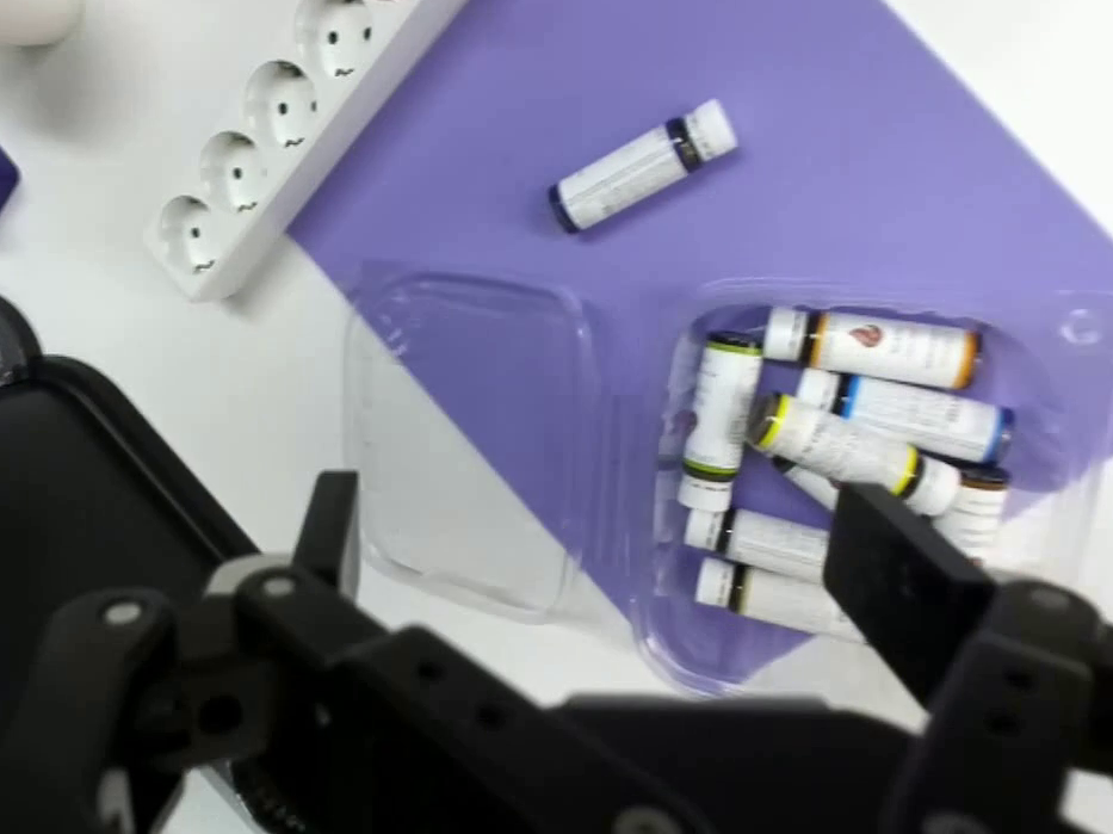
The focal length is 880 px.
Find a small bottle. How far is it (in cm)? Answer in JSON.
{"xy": [734, 354], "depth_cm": 37.1}
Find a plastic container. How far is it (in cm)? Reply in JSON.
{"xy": [558, 378], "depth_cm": 42.8}
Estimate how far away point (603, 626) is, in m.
0.457
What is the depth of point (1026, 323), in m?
0.345
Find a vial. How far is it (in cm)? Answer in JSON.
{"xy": [649, 164], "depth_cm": 36.2}
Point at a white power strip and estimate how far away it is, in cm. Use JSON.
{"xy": [347, 42], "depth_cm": 40.0}
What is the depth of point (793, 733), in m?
0.092
